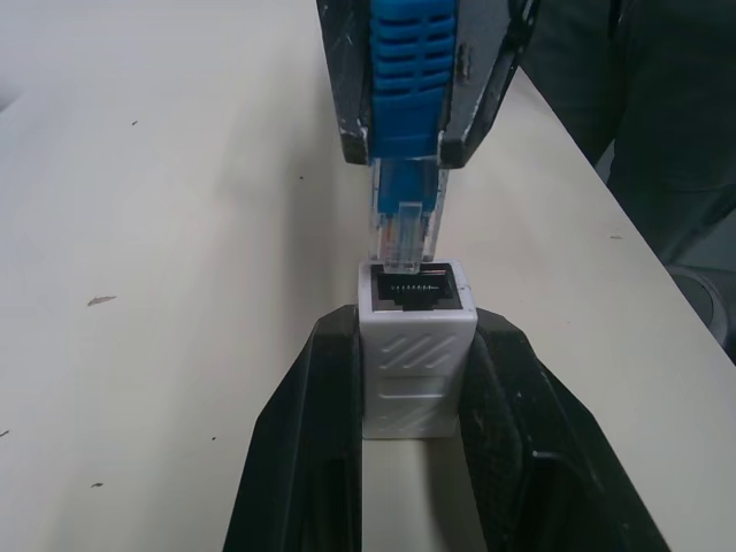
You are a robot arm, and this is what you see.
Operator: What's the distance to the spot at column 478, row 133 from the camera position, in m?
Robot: 0.065
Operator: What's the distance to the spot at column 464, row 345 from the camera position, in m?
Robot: 0.080
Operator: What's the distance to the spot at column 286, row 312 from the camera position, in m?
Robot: 0.117
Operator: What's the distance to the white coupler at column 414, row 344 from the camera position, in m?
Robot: 0.080
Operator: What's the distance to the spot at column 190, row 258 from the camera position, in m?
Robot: 0.132
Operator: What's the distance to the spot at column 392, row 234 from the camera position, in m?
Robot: 0.078
